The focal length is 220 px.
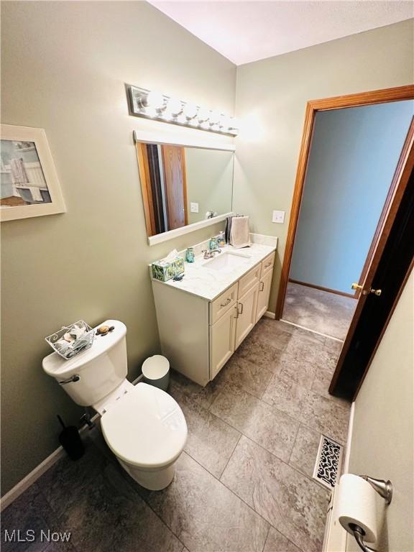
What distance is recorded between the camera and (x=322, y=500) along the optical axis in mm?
1154

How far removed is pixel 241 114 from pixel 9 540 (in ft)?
10.4

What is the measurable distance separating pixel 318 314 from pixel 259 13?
261 cm

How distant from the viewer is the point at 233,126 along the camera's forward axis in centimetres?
203

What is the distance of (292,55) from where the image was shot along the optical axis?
65.3 inches

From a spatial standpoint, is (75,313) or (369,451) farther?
(75,313)

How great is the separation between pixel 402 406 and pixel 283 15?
205 centimetres

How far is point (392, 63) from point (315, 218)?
1619mm

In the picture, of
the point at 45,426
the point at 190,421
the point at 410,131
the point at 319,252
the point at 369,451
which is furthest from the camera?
the point at 319,252

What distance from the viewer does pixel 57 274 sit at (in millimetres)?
1116

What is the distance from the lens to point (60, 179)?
1042mm

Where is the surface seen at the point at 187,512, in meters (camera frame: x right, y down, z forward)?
(-0.10, 1.22, 1.12)

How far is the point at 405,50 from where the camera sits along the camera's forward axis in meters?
1.35

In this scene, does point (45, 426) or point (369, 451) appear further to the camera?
point (45, 426)

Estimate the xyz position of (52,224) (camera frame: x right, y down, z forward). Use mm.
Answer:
(-742, -246, 1046)

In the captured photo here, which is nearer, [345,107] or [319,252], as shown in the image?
[345,107]

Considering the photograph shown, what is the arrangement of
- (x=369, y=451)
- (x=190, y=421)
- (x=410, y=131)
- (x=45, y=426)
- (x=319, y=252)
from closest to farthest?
(x=369, y=451)
(x=45, y=426)
(x=190, y=421)
(x=410, y=131)
(x=319, y=252)

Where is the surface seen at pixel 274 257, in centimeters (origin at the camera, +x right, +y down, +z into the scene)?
(71, -19, 227)

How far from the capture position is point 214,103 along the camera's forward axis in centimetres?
179

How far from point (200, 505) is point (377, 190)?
3.18 m

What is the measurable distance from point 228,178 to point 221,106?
0.59 meters

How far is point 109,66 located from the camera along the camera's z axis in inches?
43.6

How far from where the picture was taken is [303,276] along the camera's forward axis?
323 cm
